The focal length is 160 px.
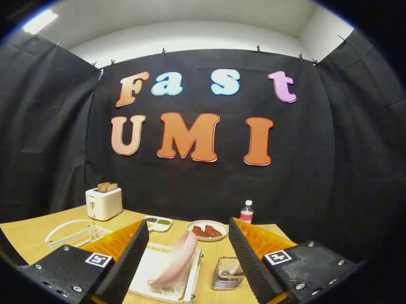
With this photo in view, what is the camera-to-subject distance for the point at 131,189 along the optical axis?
34.98 inches

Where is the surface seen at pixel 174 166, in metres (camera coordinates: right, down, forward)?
(-0.158, 0.091, 0.871)

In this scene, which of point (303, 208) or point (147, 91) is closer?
point (303, 208)

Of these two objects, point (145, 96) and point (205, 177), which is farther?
point (145, 96)

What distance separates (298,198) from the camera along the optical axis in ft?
2.462

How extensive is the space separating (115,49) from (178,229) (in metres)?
1.892

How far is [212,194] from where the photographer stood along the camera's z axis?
82.3 centimetres

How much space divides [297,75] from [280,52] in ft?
1.203

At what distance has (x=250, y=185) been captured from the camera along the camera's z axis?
805 millimetres

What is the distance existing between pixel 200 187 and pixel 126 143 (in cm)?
56.5

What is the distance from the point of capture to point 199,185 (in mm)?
839

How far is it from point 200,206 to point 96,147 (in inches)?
33.26

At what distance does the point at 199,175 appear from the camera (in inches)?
33.32

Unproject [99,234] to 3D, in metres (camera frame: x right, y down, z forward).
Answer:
(-0.375, 0.352, 0.412)

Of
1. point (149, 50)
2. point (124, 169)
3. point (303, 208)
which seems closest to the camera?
point (303, 208)

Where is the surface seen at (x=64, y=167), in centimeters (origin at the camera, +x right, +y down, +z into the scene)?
(-95.0, 11.2, 76.6)

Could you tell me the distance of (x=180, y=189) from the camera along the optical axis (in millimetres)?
850

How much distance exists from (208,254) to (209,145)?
24.05 inches

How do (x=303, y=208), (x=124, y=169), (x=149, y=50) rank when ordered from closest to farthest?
1. (x=303, y=208)
2. (x=124, y=169)
3. (x=149, y=50)

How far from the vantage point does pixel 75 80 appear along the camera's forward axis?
0.785m

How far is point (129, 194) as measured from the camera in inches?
34.88

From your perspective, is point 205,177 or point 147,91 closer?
point 205,177

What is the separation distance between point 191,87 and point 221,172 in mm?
620
